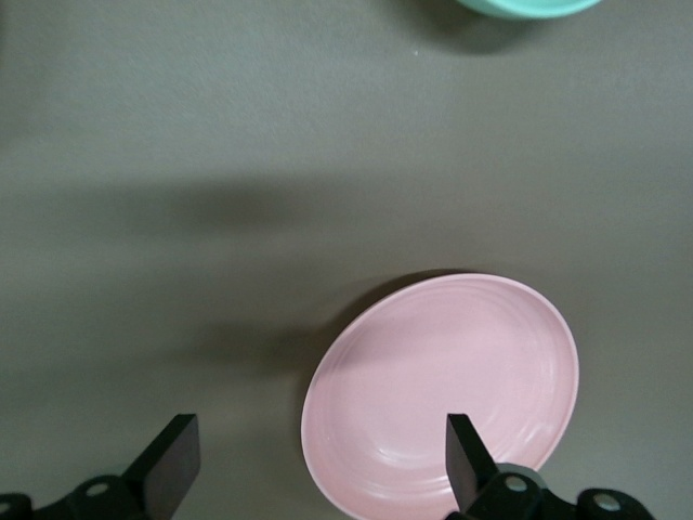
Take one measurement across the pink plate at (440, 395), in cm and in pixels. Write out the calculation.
True size ≈ 19.6 cm
Edge pixels: (306, 462), (568, 329)
Apparent size = √((568 - 306)² + (462 - 329)²) = 294 px
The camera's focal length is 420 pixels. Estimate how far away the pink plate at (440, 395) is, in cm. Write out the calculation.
Depth = focal length × true size / apparent size = 420 × 19.6 / 294 = 28.0 cm
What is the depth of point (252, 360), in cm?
26.4
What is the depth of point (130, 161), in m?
0.218
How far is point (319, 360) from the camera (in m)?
0.276
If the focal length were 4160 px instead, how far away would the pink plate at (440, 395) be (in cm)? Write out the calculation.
Depth = focal length × true size / apparent size = 4160 × 19.6 / 294 = 277.3 cm
